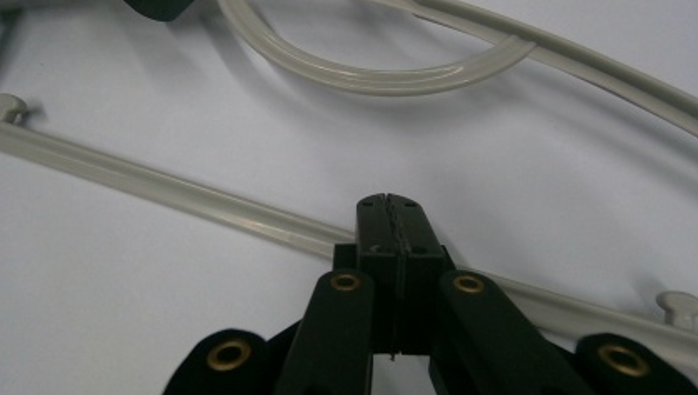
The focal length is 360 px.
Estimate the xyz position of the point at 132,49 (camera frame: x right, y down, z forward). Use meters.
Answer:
(-0.096, -0.065, 0.158)

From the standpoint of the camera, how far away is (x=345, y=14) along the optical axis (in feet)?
0.54

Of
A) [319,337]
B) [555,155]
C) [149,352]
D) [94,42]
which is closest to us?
[319,337]

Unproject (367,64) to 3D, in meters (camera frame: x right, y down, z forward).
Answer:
(0.008, -0.056, 0.152)

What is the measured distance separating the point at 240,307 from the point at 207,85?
0.301 ft

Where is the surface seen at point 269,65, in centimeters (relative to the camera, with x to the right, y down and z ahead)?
(-3.4, -5.6, 15.3)

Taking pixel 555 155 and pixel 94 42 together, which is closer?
pixel 555 155

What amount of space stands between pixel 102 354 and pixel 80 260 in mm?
32

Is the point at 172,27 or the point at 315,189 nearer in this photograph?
the point at 315,189

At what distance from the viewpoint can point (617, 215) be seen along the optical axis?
12.4cm

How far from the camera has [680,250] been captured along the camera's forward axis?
0.392 feet

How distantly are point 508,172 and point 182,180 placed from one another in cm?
11.9

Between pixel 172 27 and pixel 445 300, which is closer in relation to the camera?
pixel 445 300

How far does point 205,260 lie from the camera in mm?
120

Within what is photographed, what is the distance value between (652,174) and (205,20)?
0.19 metres

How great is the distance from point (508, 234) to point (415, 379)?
57mm

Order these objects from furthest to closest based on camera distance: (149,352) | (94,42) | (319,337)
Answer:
1. (94,42)
2. (149,352)
3. (319,337)

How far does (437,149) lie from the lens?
13.6 cm

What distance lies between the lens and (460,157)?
13.4 centimetres

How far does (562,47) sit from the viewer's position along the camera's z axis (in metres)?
0.11

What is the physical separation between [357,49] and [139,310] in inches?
5.08

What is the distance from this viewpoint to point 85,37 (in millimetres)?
162

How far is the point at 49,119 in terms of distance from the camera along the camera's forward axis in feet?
0.47
